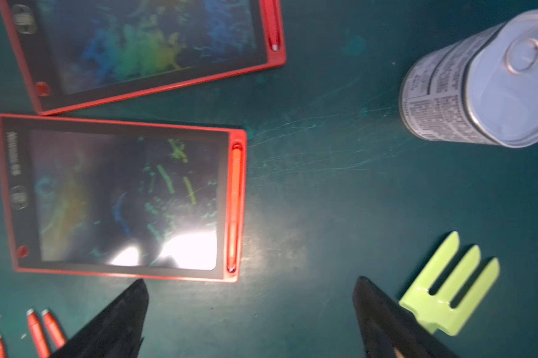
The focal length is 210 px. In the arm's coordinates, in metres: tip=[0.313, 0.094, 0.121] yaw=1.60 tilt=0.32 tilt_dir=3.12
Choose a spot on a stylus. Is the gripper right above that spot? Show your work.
Stylus: pixel (235, 205)
Where the gripper would land: (244, 211)
Error right in the picture ~ -0.009 m
Error up in the picture ~ 0.005 m
Picture right, in the arm's axes = (cos(yaw), sin(yaw)) = (cos(1.60), sin(1.60)) = (-0.029, 1.000)
Picture up, in the arm's axes = (-sin(yaw), cos(yaw)) = (-1.000, -0.029)
Move = error right * picture right + error up * picture up = -0.009 * (-0.029, 1.000) + 0.005 * (-1.000, -0.029) = (-0.005, -0.009) m
New position = tip + move = (0.313, 0.094) + (-0.005, -0.009) = (0.308, 0.085) m
Length of the move = sqrt((-0.005)**2 + (-0.009)**2) = 0.010 m
Lined up (within 0.02 m)? 0.010 < 0.02, so yes
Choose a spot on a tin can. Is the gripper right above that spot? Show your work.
Tin can: pixel (479, 82)
Where the gripper would land: (244, 211)
Error right in the picture ~ 0.148 m
Error up in the picture ~ 0.100 m
Picture right, in the arm's axes = (cos(yaw), sin(yaw)) = (cos(1.60), sin(1.60)) = (-0.029, 1.000)
Picture up, in the arm's axes = (-sin(yaw), cos(yaw)) = (-1.000, -0.029)
Move = error right * picture right + error up * picture up = 0.148 * (-0.029, 1.000) + 0.100 * (-1.000, -0.029) = (-0.104, 0.145) m
New position = tip + move = (0.313, 0.094) + (-0.104, 0.145) = (0.209, 0.239) m
Length of the move = sqrt((-0.104)**2 + 0.145**2) = 0.178 m
Lined up (within 0.02 m)? 0.178 >= 0.02, so no
